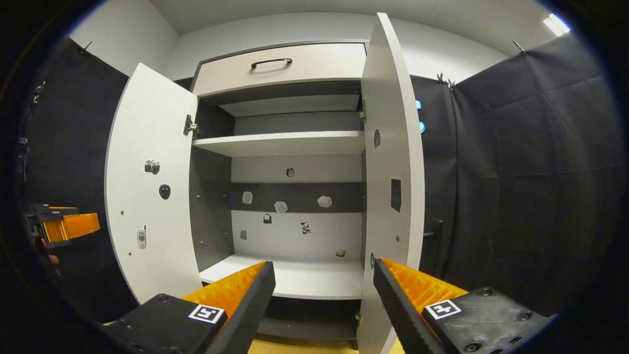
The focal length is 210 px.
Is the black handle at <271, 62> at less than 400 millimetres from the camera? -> no
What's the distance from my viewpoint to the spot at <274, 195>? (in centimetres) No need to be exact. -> approximately 77 centimetres
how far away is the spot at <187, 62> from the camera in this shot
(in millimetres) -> approximately 1076 millimetres
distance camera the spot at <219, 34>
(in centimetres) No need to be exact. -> approximately 109 centimetres
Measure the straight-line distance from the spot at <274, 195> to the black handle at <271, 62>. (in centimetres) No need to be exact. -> approximately 52 centimetres
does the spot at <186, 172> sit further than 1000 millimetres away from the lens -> no
